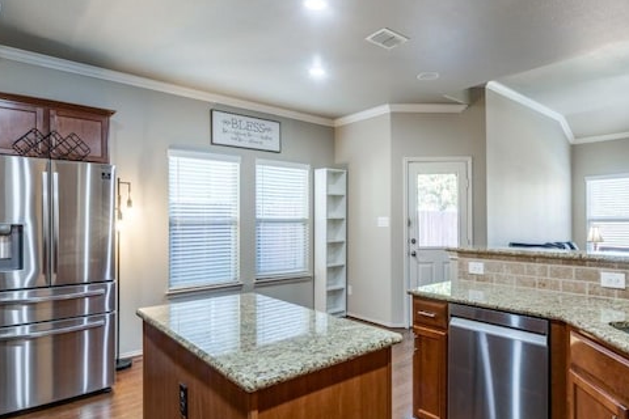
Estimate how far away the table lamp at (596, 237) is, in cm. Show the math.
Opposite edges: (595, 225), (595, 252)
Real size ≈ 37.8 cm
Apparent size = 252 - 225 = 27 px
Focal length ≈ 400 px
Depth = focal length * real size / apparent size = 400 * 37.8 / 27 = 560.0 cm
